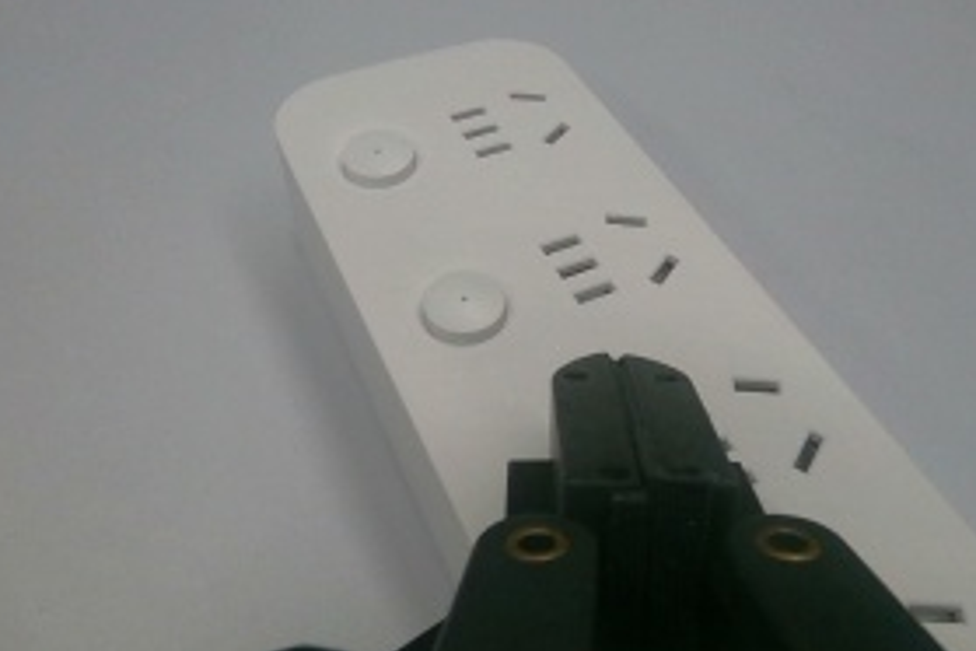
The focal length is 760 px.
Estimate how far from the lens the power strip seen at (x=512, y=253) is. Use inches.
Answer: About 5.4 inches.
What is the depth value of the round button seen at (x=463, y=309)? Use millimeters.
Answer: About 128 millimeters.
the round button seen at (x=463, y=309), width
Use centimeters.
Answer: About 1.4 centimeters.
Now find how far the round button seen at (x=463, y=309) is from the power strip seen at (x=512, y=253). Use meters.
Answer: About 0.017 meters.
